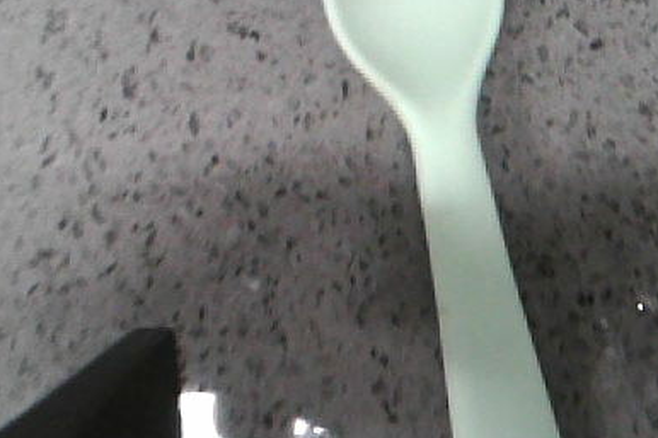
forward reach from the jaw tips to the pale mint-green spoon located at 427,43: 0.048 m
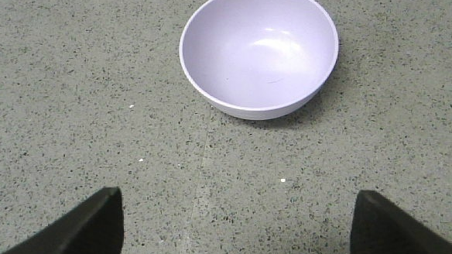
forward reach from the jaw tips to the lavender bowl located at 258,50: 0.270 m
